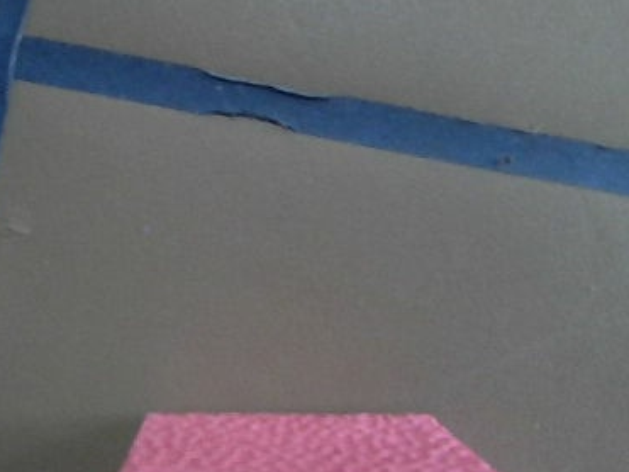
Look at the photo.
1. the depth at the surface at (x=65, y=306)?
0.168 m
2. Distance from the surface at (x=450, y=247) to the surface at (x=17, y=204)?
0.096 m
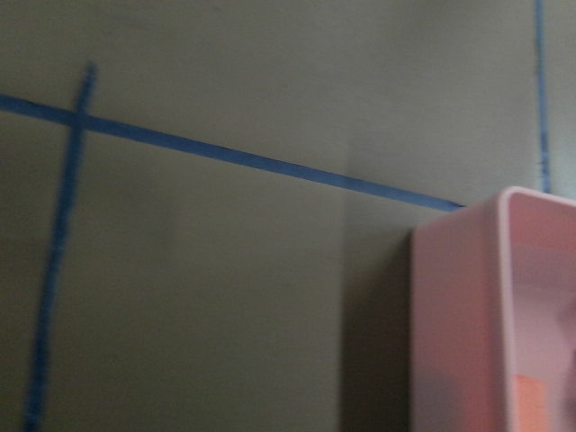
3. the depth at the surface at (x=101, y=156)?
0.273 m
4. Distance from the surface at (x=151, y=193) to the surface at (x=101, y=156)?
0.040 m
